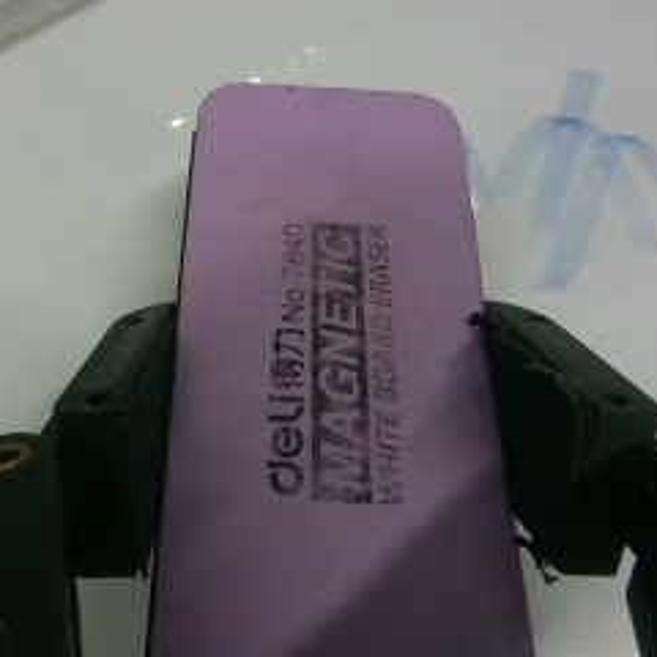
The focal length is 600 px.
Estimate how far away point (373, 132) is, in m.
0.102
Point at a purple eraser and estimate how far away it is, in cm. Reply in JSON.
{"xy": [338, 554], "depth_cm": 7.5}
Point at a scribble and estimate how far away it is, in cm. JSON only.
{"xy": [584, 157], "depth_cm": 14.4}
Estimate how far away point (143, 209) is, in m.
0.144
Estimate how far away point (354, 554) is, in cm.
7.5
